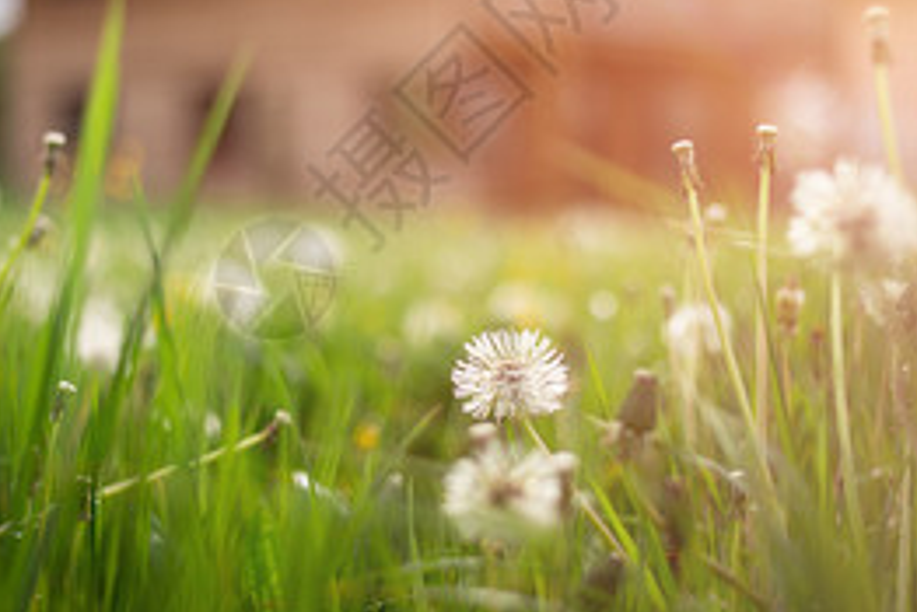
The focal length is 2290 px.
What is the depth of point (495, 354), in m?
0.81
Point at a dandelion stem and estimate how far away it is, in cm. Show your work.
Pixel: (761, 267)
Opposite edges: (761, 442), (764, 127)
Size in pixels = sqrt((764 - 761)**2 + (442 - 127)**2) = 315 px
Actual size ~ 11.1 cm
Distance from the camera = focal length * actual size / size in pixels = 2290 * 11.1 / 315 = 80.7 cm
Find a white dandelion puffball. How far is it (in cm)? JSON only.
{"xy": [852, 215], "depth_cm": 78.9}
